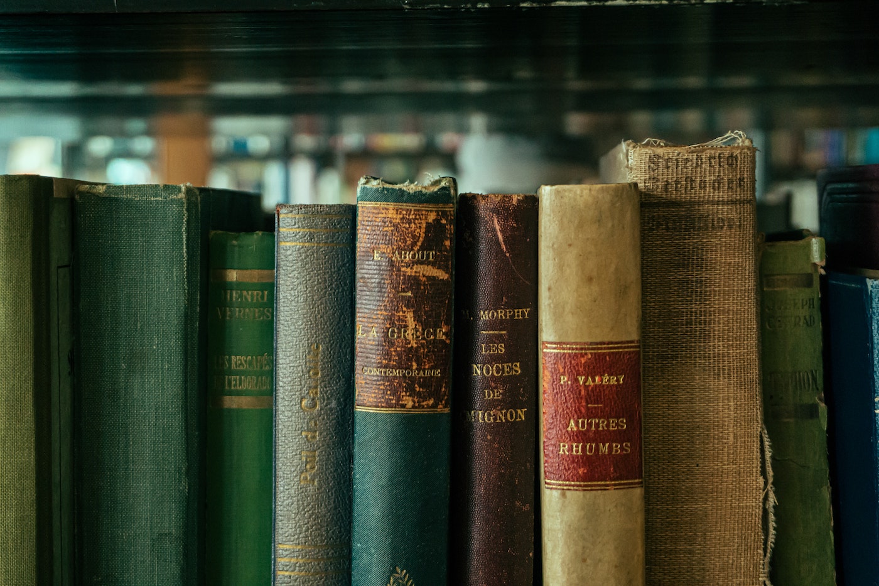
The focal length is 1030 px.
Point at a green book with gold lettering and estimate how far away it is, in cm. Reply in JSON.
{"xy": [239, 408], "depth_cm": 31.9}
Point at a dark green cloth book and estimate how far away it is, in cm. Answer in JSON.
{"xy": [143, 379], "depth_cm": 31.0}
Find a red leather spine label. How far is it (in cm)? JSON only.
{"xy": [404, 307], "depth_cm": 29.2}
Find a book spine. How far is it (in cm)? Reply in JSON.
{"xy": [314, 394], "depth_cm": 30.2}
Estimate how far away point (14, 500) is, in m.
0.300
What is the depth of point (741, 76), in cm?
40.3
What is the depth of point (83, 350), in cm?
31.2
